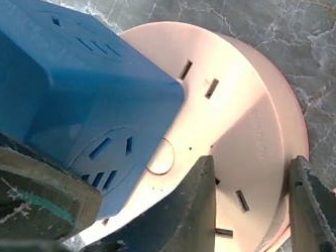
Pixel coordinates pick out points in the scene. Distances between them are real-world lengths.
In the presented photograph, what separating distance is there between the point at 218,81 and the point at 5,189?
0.253 feet

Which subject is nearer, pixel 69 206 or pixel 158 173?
pixel 69 206

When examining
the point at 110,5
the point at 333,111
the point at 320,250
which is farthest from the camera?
the point at 110,5

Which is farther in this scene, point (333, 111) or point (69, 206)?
point (333, 111)

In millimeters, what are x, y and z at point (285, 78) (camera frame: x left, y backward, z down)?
(-47, -167, -19)

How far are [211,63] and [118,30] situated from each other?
0.08 m

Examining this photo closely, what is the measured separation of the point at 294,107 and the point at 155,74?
0.171ft

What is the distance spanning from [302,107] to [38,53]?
9.6cm

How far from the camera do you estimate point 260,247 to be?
0.15 meters

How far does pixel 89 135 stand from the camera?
0.426ft

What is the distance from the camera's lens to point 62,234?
0.13 m

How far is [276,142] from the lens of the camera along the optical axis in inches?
5.50

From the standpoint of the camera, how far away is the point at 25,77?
115 mm

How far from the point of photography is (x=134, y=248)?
0.08m

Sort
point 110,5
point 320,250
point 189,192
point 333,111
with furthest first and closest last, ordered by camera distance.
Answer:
point 110,5 > point 333,111 > point 189,192 > point 320,250

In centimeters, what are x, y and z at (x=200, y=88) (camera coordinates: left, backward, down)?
(-1.2, -15.6, -1.3)

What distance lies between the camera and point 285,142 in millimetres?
140

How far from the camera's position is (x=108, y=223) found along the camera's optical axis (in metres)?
0.18

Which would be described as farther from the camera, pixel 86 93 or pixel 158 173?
pixel 158 173

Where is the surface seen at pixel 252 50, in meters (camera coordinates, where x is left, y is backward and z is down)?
(-0.033, -0.164, -0.029)

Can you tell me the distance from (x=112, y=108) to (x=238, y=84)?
0.04 m

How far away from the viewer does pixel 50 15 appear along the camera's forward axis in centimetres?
14.7
